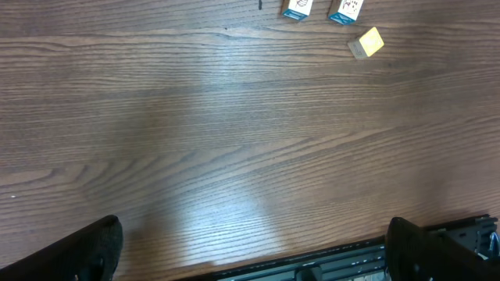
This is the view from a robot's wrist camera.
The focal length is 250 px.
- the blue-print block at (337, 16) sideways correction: Right: 12 centimeters.
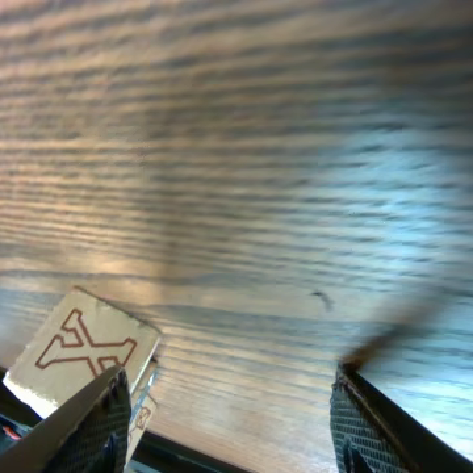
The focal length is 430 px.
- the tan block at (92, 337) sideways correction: Left: 4 centimeters.
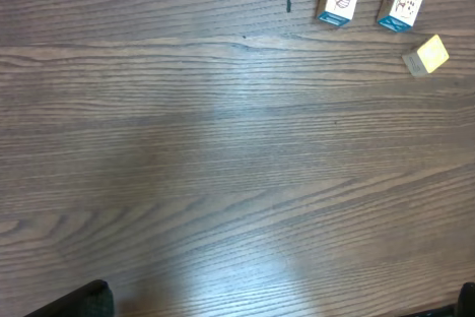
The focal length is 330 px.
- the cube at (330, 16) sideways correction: Right: 5 centimeters.
